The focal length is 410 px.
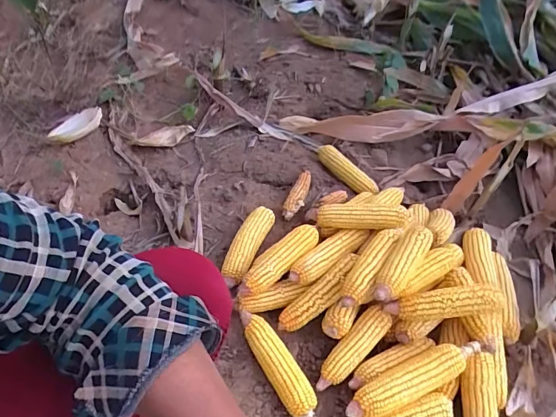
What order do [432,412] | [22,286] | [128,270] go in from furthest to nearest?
1. [432,412]
2. [128,270]
3. [22,286]

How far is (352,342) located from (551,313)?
0.37 metres

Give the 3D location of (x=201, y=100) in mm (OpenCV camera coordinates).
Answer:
(-268, -377, 1430)

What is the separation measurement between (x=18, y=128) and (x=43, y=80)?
0.592 feet

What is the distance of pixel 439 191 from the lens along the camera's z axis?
3.591 feet

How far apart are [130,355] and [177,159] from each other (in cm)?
98.6

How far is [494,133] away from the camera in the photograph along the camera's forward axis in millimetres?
1269

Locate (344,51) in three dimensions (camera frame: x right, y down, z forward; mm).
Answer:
(301, -709, 1862)

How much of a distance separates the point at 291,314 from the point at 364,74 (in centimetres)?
121.1

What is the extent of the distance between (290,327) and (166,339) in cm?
52.0

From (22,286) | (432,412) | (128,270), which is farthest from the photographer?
(432,412)

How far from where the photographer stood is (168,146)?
1251 millimetres

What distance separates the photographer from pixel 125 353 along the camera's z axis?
27.8cm

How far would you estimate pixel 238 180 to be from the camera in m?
1.10

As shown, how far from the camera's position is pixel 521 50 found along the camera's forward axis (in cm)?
140.5

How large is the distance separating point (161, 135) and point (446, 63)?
1.06 metres

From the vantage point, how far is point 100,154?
117.2cm

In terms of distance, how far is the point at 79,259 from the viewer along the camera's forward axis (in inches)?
11.70

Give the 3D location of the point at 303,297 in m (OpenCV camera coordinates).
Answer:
(0.048, 0.171, 0.789)

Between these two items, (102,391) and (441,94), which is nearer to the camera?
(102,391)

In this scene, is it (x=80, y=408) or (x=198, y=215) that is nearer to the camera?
(x=80, y=408)

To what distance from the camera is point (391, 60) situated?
139.8 cm

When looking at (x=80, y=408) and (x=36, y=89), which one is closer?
(x=80, y=408)
